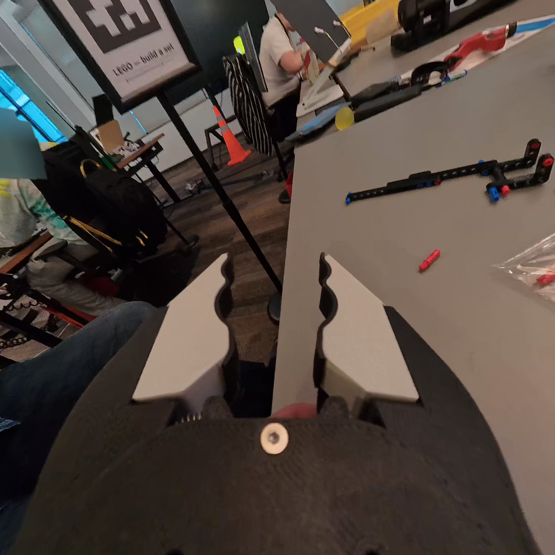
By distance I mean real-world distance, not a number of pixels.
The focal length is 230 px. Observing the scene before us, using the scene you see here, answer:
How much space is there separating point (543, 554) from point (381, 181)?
12.70 inches

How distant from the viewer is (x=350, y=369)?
0.223 feet

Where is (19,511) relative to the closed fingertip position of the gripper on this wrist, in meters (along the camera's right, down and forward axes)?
(-0.260, 0.251, 0.082)

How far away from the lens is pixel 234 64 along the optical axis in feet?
5.673

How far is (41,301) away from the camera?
43.32 inches

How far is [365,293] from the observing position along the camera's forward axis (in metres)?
0.099

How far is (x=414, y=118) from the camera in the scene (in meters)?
0.396

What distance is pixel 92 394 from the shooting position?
6.1cm

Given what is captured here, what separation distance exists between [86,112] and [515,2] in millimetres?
6041

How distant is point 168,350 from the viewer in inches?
2.87

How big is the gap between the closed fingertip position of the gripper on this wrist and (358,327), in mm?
82

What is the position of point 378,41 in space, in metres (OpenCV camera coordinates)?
(0.486, -1.135, 1.118)

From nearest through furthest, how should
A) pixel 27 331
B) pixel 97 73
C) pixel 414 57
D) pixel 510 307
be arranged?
pixel 510 307 → pixel 97 73 → pixel 414 57 → pixel 27 331

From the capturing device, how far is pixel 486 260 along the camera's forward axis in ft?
0.586

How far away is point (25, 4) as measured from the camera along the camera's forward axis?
10.916 feet

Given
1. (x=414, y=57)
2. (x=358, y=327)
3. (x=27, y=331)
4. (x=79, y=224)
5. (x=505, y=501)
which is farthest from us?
(x=27, y=331)

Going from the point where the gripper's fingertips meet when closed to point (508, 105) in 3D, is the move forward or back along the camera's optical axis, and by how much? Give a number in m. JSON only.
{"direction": "forward", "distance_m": 0.157}

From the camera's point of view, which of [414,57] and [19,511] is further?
[414,57]

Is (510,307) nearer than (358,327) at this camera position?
No

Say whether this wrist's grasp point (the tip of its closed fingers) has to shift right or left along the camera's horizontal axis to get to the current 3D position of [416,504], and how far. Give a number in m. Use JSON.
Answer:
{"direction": "right", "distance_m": 0.024}

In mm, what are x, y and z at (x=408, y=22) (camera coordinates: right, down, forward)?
(422, -822, 750)

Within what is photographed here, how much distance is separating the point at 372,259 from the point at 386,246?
0.021 metres

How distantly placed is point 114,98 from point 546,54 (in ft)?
2.574

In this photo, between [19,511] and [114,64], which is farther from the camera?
[114,64]

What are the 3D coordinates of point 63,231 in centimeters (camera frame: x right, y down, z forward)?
(-120.1, -25.9, 130.9)

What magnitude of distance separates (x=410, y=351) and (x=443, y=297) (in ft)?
0.421

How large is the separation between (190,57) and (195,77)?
10.542 feet
